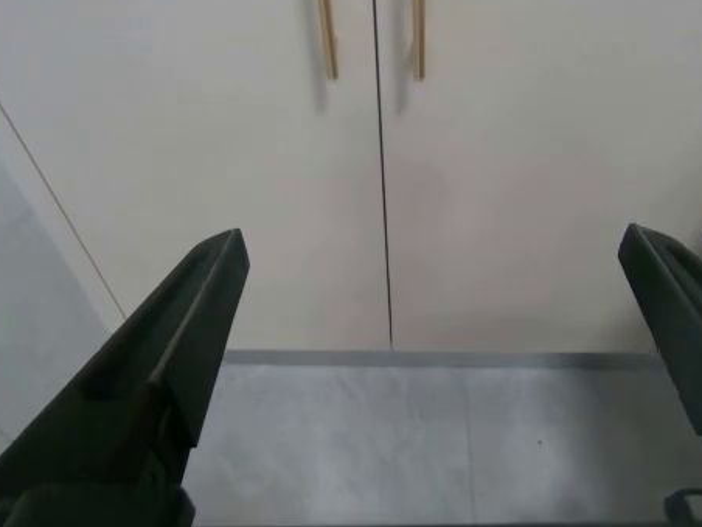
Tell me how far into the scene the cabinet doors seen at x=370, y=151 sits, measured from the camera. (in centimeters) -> 54.9 cm
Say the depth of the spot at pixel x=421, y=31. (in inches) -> 17.3 in
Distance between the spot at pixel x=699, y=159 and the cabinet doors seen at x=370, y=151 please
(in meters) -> 0.360 m
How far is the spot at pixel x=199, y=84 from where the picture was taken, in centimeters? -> 51.6 cm
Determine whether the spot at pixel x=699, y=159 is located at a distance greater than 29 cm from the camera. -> Yes
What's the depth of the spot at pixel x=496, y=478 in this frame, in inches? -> 28.2 in
